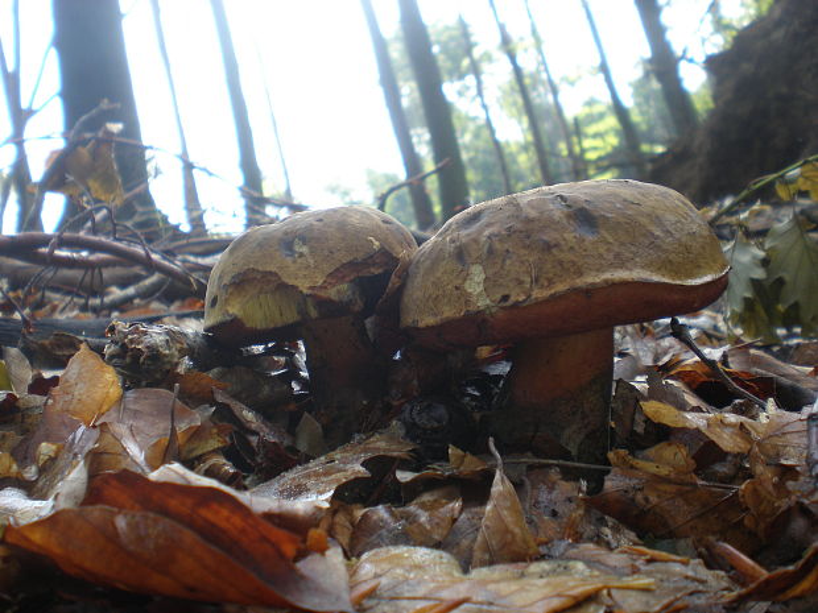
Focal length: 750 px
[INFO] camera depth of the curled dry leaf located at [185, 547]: 16.9 cm.
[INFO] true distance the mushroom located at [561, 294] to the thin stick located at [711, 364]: 10.7 cm.
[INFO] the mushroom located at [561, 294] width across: 10.4 cm.
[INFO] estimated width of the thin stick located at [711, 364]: 0.4 cm.
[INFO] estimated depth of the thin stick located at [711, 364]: 30.5 cm.
